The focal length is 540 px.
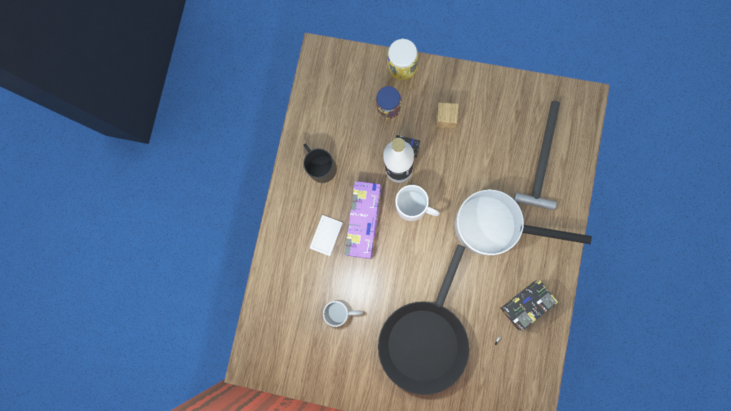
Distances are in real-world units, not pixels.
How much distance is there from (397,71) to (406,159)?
317 millimetres

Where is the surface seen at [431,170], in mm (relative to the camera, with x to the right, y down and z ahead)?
(187, -98, 1531)

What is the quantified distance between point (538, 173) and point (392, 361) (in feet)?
2.130

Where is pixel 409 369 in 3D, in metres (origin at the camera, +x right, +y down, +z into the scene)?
(0.118, 0.441, 1.463)

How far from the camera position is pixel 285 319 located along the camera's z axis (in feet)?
4.942

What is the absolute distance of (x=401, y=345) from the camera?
4.829 feet

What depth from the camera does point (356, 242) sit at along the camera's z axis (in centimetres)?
145.0

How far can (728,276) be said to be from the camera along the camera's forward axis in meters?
2.099

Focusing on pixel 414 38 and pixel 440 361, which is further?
pixel 414 38

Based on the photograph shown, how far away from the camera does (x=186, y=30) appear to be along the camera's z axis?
2.385m

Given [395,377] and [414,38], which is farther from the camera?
[414,38]

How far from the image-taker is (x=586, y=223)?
1483 millimetres

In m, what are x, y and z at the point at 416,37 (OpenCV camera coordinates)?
(0.217, -0.712, 2.308)

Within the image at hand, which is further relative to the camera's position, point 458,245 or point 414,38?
point 414,38

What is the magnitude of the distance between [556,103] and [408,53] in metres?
0.435

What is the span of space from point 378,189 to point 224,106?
114.0 centimetres

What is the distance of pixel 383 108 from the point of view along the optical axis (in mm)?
1472

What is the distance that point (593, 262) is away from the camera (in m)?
2.140

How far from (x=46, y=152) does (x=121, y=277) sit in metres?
0.655

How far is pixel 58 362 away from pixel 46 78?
1.225m

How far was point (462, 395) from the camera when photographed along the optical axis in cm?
144.8
